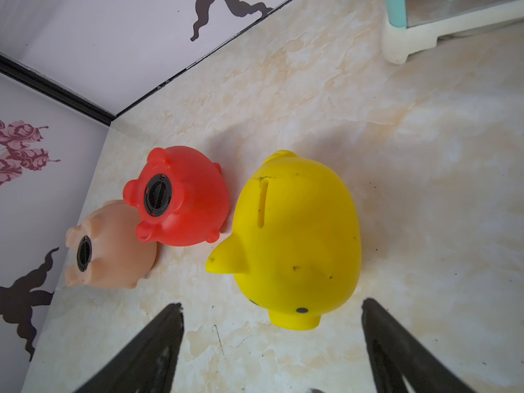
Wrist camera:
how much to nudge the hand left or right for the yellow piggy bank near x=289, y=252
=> 1 centimeter to the right
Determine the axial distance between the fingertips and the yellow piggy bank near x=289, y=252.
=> 4 centimeters
